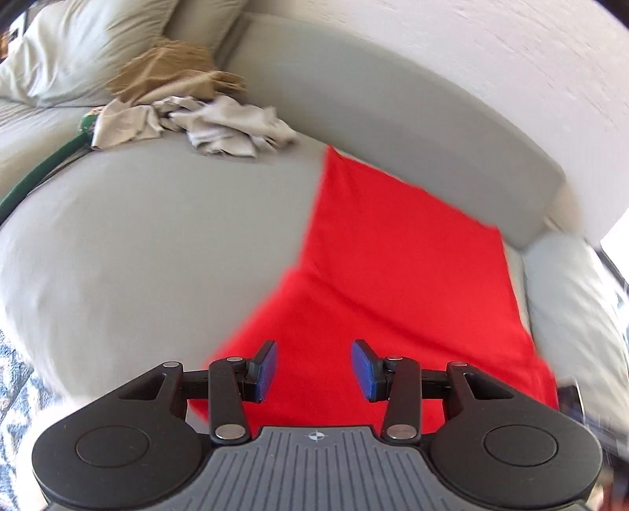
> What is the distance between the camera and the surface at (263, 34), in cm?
45.2
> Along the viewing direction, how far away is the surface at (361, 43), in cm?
44.2
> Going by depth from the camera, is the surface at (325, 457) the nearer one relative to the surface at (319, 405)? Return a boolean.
True
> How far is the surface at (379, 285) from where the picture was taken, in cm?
29.1
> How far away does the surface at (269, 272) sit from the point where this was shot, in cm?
25.7
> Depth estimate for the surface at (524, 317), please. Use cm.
37.2
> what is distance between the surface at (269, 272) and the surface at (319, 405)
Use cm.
12.3
